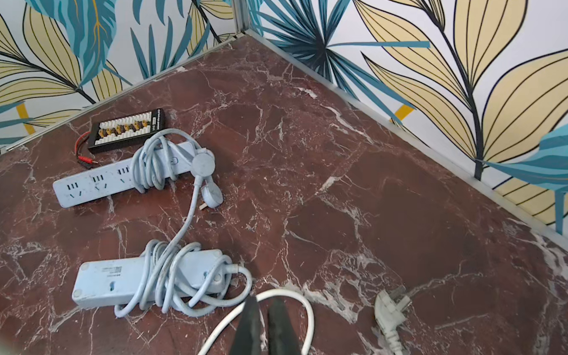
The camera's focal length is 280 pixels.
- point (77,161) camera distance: 20 inches.
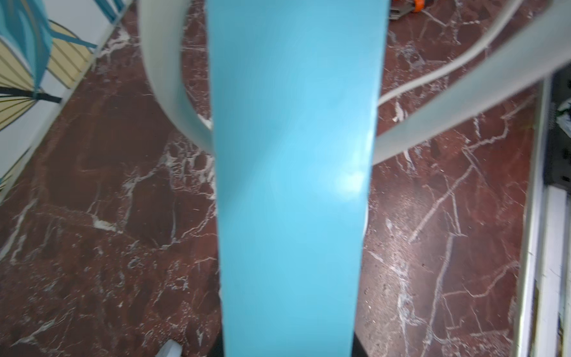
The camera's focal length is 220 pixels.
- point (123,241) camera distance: 12 inches.
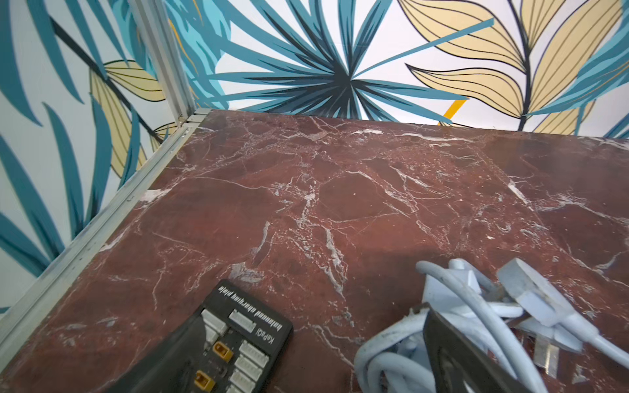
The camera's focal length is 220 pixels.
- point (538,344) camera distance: 6 inches.
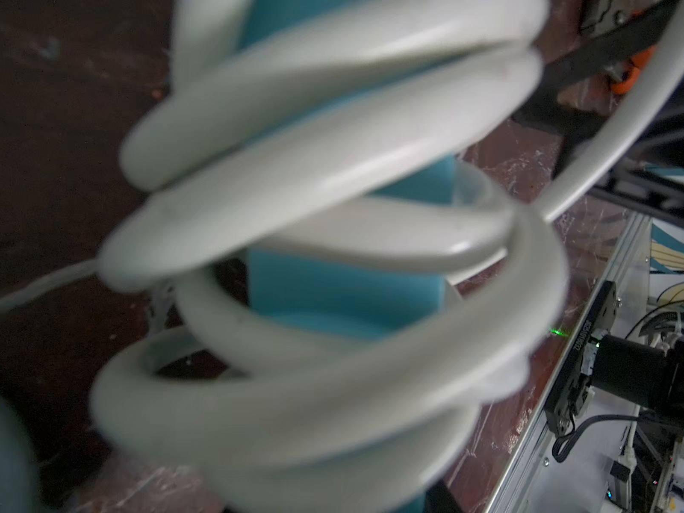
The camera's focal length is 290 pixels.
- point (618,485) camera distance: 25 inches.
